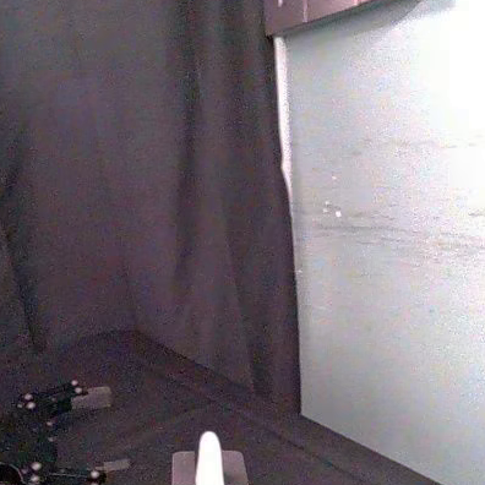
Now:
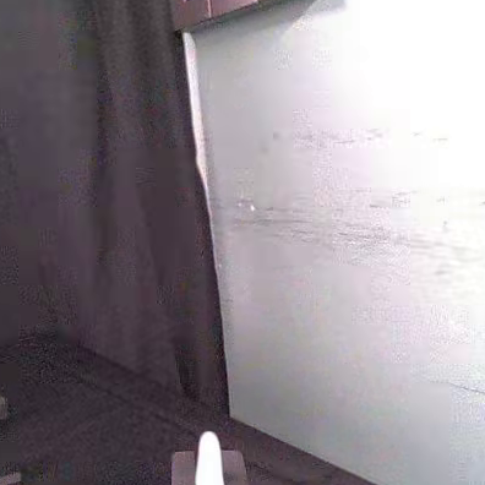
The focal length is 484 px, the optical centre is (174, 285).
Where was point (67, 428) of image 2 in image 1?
[155, 421]
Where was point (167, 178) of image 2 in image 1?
[251, 181]
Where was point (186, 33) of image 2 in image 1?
[279, 38]
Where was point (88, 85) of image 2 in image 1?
[179, 89]
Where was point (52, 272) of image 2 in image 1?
[134, 270]
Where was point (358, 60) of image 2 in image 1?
[465, 63]
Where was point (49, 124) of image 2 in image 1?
[140, 126]
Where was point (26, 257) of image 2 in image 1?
[111, 255]
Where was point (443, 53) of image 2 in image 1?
out of view
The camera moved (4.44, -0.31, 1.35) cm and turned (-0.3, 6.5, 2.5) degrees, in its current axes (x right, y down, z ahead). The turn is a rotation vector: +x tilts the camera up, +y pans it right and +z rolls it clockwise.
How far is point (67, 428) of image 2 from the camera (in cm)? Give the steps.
In image 1: (155, 421)
Lens distortion: small
Corrected for the turn = (155, 421) rotated by (0.3, -6.5, -2.5) degrees = (106, 422)
Disparity in x = 106 - 67 = 39 px
Pixels from centre = 106 - 174 = -68 px
Depth = (focal length * move right - pixels from centre * move ahead) / disparity = (484 * 4.44 - (-68) * 1.35) / 39 = (2148.96 - (-91.8)) / 39 = 2240.76 / 39 = 57.5 cm
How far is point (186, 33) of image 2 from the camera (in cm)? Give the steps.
In image 1: (279, 38)
Lens distortion: small
Corrected for the turn = (279, 38) rotated by (0.3, -6.5, -2.5) degrees = (212, 36)
Disparity in x = 212 - 186 = 26 px
Pixels from centre = 212 - 174 = 38 px
Depth = (focal length * move right - pixels from centre * move ahead) / disparity = (484 * 4.44 - 38 * 1.35) / 26 = (2148.96 - 51.3) / 26 = 2097.66 / 26 = 80.7 cm
